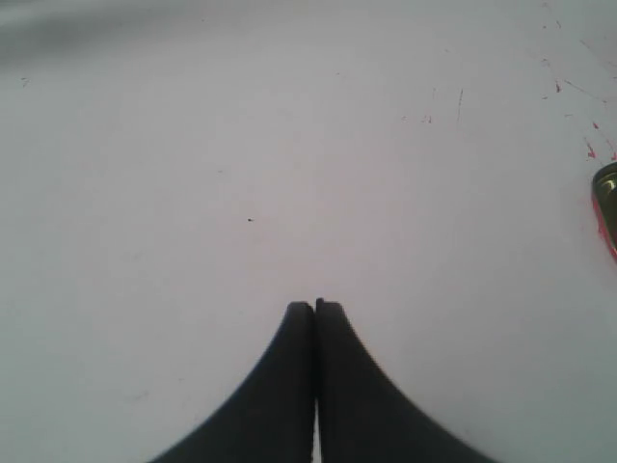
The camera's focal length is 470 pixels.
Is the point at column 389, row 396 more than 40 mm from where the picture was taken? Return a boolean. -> True
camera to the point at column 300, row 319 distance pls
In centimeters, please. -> Around 10.3 cm.
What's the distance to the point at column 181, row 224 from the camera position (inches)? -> Around 11.4 in.
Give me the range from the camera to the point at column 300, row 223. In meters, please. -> Around 0.278 m.
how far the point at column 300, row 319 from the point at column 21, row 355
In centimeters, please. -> Around 20.5 cm.
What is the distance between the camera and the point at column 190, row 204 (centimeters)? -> Around 29.8 cm.
